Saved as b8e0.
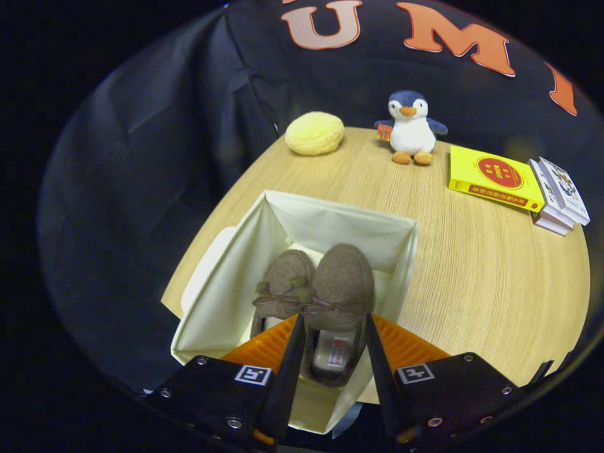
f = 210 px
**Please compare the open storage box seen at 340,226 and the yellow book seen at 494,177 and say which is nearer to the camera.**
The open storage box.

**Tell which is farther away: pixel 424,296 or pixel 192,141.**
Pixel 192,141.

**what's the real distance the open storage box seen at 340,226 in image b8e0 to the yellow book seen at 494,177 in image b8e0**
447 mm.

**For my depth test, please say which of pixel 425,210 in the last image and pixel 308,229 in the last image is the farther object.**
Pixel 425,210 in the last image.

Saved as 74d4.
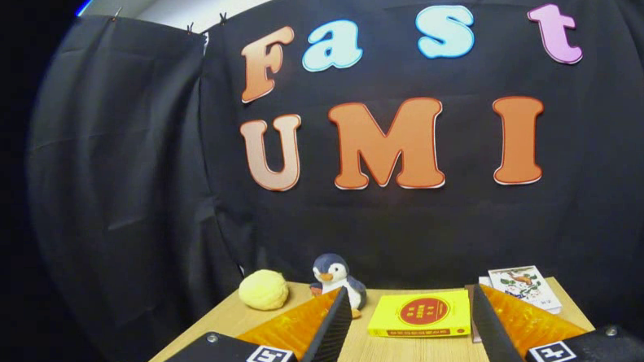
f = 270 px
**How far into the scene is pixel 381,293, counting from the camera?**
795 mm.

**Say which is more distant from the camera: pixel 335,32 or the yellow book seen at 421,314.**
Pixel 335,32.

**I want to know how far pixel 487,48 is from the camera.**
632 mm.

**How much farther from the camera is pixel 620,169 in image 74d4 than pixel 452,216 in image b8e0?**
86 mm.

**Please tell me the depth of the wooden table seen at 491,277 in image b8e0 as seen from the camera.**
255 mm.

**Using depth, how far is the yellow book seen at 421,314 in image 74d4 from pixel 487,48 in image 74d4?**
943 mm.

